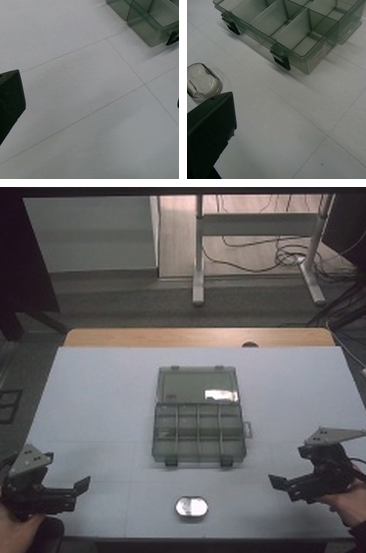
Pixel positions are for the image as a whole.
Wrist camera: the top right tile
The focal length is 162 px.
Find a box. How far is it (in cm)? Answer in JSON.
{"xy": [200, 81], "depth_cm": 21.6}
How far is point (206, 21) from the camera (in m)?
0.303
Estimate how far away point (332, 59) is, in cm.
21.4
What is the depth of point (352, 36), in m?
0.225
